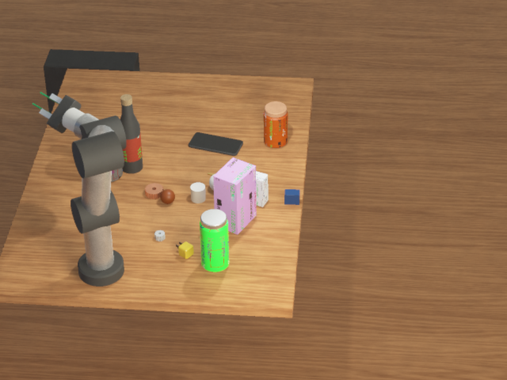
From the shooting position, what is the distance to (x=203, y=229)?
3.251 meters

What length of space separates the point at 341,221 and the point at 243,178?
1305 mm

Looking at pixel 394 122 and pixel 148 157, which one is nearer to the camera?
pixel 148 157

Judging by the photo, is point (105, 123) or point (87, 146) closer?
point (87, 146)

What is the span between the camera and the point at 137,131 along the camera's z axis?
3576 millimetres

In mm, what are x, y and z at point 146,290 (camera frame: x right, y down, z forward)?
(-263, 247, 3277)

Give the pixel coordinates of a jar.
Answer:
[275, 124]

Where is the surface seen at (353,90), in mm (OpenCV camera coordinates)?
(393, -390, 5251)

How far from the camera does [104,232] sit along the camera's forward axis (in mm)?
3221

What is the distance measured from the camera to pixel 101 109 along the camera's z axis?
3892 mm

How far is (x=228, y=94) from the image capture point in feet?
12.948

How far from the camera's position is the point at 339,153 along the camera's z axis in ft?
16.170

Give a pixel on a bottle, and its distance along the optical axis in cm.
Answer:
[131,137], 357.5 cm

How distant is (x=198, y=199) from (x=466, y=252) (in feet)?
4.232

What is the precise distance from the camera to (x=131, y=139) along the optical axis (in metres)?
3.579

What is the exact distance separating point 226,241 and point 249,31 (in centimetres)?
245.5

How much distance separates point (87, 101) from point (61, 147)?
0.762ft

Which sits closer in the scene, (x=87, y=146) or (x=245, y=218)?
(x=87, y=146)

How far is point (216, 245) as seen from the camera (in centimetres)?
326.9
